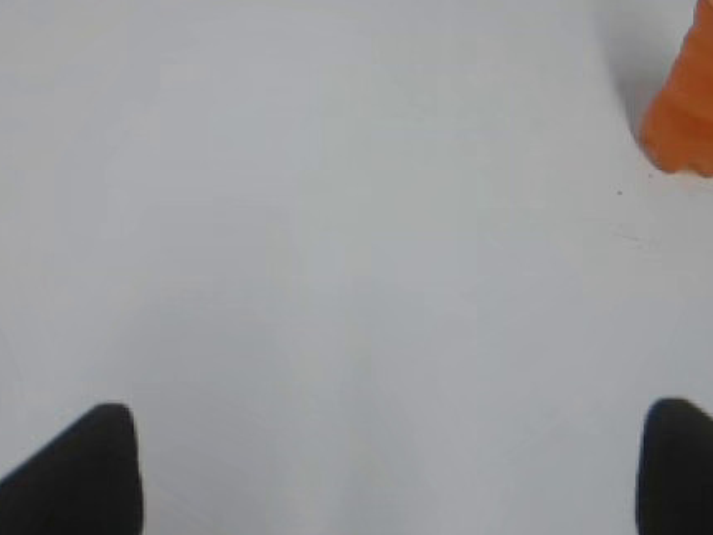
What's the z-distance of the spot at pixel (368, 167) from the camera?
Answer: Approximately 49.7 centimeters.
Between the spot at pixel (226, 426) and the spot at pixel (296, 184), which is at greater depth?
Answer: I'd go with the spot at pixel (296, 184).
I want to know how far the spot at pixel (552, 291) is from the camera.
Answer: Its depth is about 44.0 centimeters.
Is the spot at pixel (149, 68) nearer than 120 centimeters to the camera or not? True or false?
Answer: True
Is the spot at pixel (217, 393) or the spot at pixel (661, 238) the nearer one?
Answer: The spot at pixel (217, 393), by the look of it.
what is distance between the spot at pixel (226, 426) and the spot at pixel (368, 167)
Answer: Close to 19.1 centimeters.
